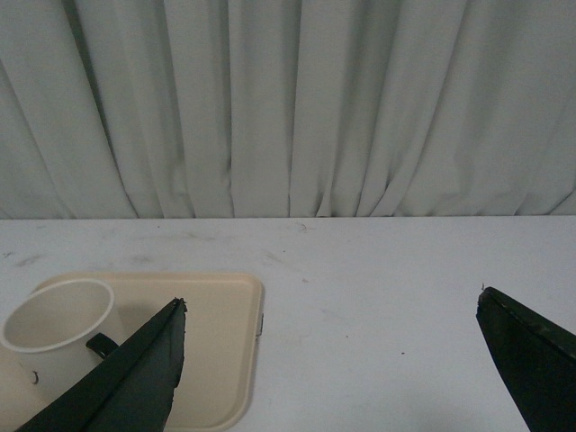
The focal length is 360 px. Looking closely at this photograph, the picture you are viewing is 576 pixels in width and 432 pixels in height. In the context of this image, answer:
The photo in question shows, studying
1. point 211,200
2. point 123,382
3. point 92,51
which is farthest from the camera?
point 211,200

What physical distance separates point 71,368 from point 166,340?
27.4cm

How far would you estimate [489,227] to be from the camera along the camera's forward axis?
62.6 cm

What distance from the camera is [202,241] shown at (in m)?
0.586

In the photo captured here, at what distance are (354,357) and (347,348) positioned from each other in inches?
0.50

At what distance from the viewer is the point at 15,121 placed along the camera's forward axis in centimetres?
51.5

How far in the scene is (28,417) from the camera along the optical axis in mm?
334

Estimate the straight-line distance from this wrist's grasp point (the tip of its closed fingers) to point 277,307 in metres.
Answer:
0.371

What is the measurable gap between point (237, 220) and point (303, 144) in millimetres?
194

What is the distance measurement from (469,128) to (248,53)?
0.343 metres

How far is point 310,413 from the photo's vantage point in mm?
340

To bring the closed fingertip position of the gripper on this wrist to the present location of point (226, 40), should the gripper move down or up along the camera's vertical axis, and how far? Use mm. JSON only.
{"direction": "up", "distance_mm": 252}

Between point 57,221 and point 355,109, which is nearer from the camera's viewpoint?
point 355,109

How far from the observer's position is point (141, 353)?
76mm

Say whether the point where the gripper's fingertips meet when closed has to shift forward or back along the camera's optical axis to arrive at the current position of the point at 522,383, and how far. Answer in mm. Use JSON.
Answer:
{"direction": "back", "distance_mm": 17}

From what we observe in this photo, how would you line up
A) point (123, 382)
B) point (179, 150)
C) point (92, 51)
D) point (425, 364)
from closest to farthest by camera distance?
point (123, 382)
point (425, 364)
point (92, 51)
point (179, 150)

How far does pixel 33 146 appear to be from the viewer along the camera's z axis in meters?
0.540

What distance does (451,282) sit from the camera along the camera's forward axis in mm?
504

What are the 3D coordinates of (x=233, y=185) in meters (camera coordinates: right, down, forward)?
(-0.089, -0.056, 0.586)

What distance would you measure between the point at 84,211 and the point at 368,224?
495 mm

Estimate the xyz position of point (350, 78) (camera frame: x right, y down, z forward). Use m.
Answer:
(0.086, -0.196, 0.495)

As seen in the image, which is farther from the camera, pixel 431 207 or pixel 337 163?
pixel 431 207

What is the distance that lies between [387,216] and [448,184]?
0.117m

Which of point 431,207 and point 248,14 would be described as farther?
point 431,207

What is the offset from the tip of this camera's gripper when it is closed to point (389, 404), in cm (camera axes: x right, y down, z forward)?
(9.1, 15.8, 24.8)

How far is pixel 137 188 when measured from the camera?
0.589m

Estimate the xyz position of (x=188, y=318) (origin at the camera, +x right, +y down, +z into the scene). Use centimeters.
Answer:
(-12.4, 12.1, 44.3)
